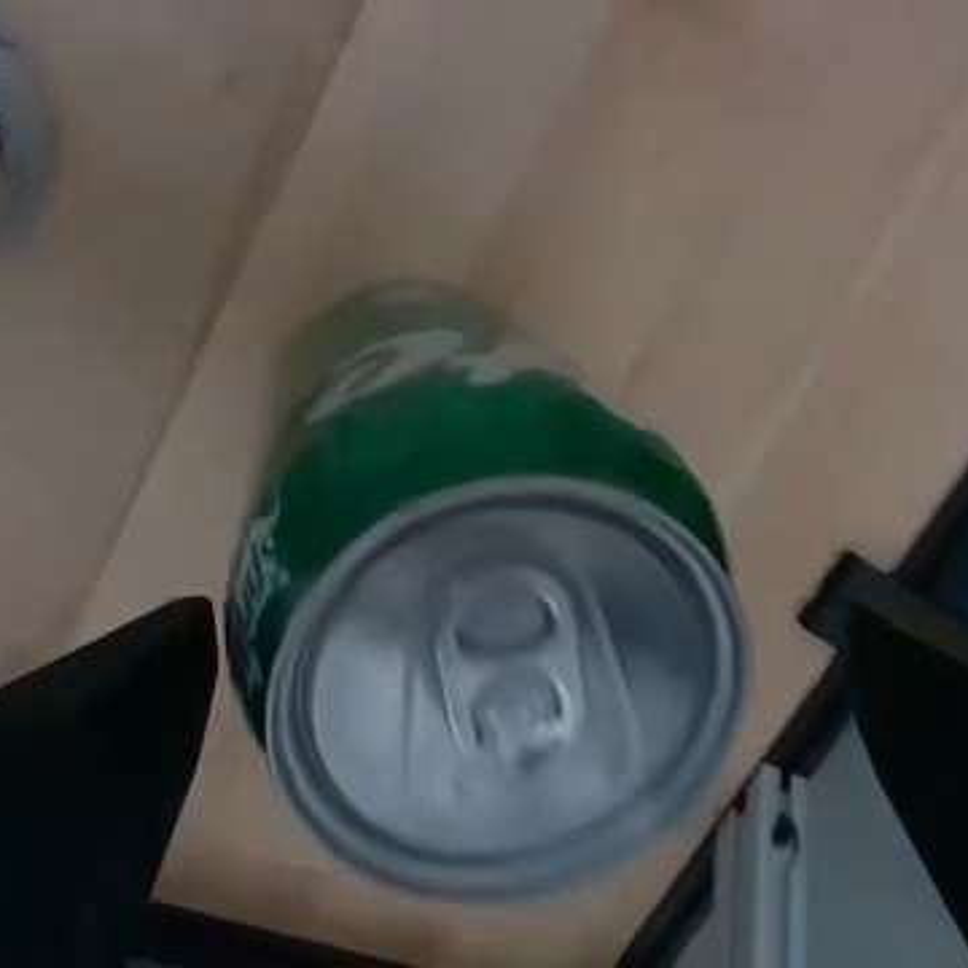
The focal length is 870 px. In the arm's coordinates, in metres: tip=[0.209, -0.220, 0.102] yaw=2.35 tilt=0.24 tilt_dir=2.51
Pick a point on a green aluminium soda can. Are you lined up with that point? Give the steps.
Green aluminium soda can: pixel (490, 641)
Going straight down, the gripper lands at: (548, 644)
Gap right in the image ≈ -0.011 m
Gap up in the image ≈ 0.008 m
Image right, in the arm's axes = (cos(yaw), sin(yaw)) = (cos(2.35), sin(2.35)) = (-0.703, 0.711)
Image up, in the arm's axes = (-sin(yaw), cos(yaw)) = (-0.711, -0.703)
Move = gap right × image right + gap up × image up = -0.011 × (-0.703, 0.711) + 0.008 × (-0.711, -0.703) = (0.002, -0.013) m
Goal = tip + move = (0.209, -0.220) + (0.002, -0.013) = (0.211, -0.233) m
Length of the move = √(0.002² + (-0.013)²) = 0.013 m
Lined up (within 0.02 m)? 0.013 < 0.02, so yes
